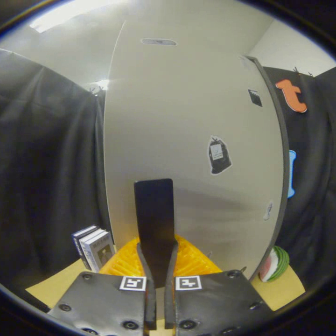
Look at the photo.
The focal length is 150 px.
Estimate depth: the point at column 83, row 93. around 84.2 centimeters
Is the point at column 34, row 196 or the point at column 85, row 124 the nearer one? the point at column 34, row 196
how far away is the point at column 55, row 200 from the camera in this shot around 63.7 centimeters
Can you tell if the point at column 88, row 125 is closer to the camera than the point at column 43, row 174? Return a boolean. false
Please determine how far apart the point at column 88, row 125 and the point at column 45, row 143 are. around 39.3 centimeters
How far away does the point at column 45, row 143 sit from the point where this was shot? around 58.8 centimeters
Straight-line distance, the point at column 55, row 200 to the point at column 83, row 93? around 83.2 centimeters
